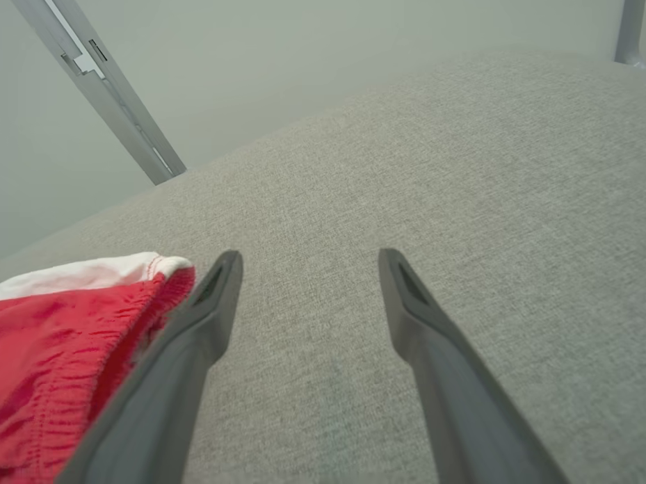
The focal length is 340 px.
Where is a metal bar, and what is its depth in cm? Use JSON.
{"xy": [96, 81], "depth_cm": 55.8}
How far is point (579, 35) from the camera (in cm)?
66.0
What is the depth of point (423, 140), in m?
0.24
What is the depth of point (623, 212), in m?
0.15
